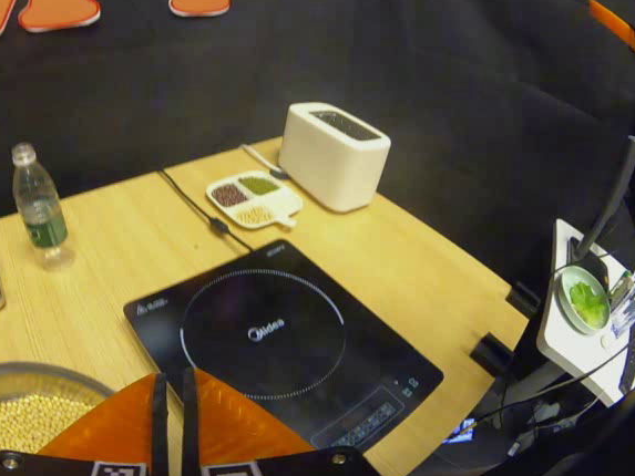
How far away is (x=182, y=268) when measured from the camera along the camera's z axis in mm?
454

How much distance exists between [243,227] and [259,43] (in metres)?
0.518

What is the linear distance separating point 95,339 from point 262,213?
0.331 meters

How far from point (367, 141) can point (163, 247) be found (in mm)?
372

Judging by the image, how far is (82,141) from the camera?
527 mm

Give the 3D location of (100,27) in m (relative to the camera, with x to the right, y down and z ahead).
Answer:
(-0.326, -0.411, 0.412)

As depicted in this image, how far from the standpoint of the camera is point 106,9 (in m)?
0.400

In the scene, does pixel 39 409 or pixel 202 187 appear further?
pixel 202 187

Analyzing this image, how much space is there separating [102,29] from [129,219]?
1.280 ft

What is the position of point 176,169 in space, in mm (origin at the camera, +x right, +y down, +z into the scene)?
(-282, -159, 666)

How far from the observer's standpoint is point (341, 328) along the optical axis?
37.0cm

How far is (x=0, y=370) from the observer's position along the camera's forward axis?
19.5cm

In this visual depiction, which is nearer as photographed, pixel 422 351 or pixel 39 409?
pixel 39 409

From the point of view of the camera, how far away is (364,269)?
0.518 metres

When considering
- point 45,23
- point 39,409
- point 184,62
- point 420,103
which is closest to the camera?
point 39,409

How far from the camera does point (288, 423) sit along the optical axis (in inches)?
10.78

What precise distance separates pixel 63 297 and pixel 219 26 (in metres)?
0.657

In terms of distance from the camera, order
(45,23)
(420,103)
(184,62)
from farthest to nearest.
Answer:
(420,103) → (184,62) → (45,23)

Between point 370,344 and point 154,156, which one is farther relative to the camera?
point 154,156

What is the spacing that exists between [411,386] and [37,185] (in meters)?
0.479

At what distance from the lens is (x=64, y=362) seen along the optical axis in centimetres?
28.7

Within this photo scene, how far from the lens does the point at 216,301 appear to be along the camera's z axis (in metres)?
0.359

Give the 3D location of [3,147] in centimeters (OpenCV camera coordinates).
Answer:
(-51.7, -17.4, 40.5)
